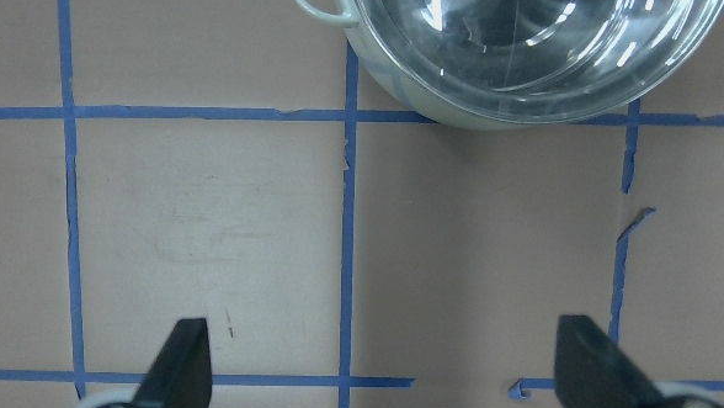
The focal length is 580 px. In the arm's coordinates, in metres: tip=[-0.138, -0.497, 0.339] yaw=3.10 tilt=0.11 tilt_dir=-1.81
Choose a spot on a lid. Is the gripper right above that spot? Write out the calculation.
Lid: pixel (520, 41)
Spot straight below the gripper: (355, 198)
Error right in the image ≈ 0.119 m
Error up in the image ≈ 0.120 m
Image right, in the arm's axes = (cos(yaw), sin(yaw)) = (cos(3.10), sin(3.10)) = (-0.999, 0.042)
Image up, in the arm's axes = (-sin(yaw), cos(yaw)) = (-0.042, -0.999)
Move = error right × image right + error up × image up = 0.119 × (-0.999, 0.042) + 0.120 × (-0.042, -0.999) = (-0.124, -0.115) m
Goal = tip + move = (-0.138, -0.497) + (-0.124, -0.115) = (-0.262, -0.612) m
Distance to move = √((-0.124)² + (-0.115)²) = 0.169 m
Lined up (within 0.02 m)? 0.169 ≥ 0.02, so no
